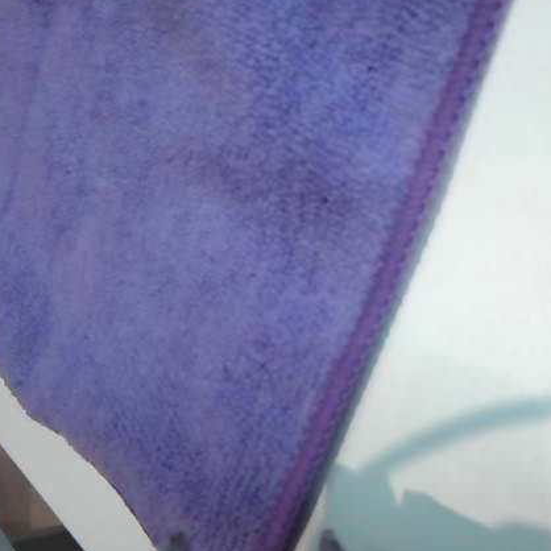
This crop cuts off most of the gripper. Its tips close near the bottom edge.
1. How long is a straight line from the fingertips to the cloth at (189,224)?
81mm
